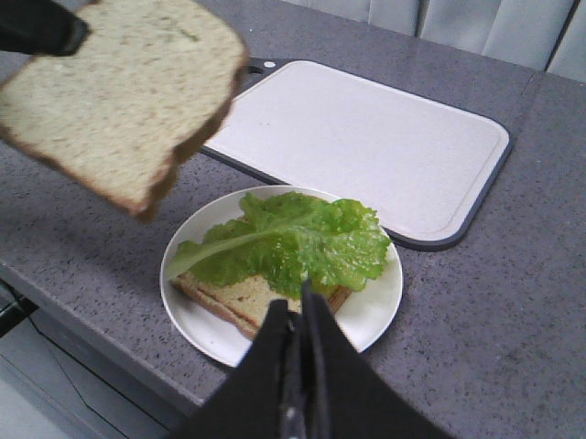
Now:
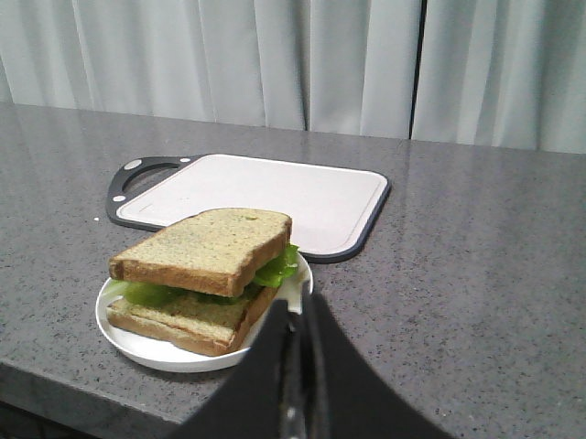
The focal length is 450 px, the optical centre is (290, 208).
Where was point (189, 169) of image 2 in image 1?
[273, 79]
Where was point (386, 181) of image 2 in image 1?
[508, 138]
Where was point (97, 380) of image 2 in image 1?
[157, 356]
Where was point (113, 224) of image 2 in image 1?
hidden
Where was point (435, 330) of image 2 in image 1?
[538, 377]
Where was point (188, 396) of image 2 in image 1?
hidden
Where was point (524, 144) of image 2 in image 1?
out of view
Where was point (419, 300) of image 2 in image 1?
[525, 328]
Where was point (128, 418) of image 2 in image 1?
[185, 407]
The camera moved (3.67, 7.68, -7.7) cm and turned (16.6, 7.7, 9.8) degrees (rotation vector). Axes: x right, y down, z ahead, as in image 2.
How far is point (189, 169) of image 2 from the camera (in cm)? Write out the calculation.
Same point in image 1: (273, 79)
Lens distortion: small
With the camera's turn undone = (273, 79) rotated by (-16.6, -7.7, -9.8) degrees = (203, 221)
Disparity in y = 221 - 169 = 52 px
Pixels from centre = 221 - 208 = 13 px
Depth = (focal length * move down - pixels from centre * move ahead) / disparity = (450 * 7.68 - 13 * (-7.7)) / 52 = (3456 - (-100.1)) / 52 = 3556.1 / 52 = 68.4 cm
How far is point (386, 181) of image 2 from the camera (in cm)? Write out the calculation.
Same point in image 1: (508, 138)
Lens distortion: small
With the camera's turn undone = (508, 138) rotated by (-16.6, -7.7, -9.8) degrees = (432, 240)
Disparity in y = 240 - 181 = 59 px
Pixels from centre = 240 - 208 = 32 px
Depth = (focal length * move down - pixels from centre * move ahead) / disparity = (450 * 7.68 - 32 * (-7.7)) / 59 = (3456 - (-246.4)) / 59 = 3702.4 / 59 = 62.8 cm
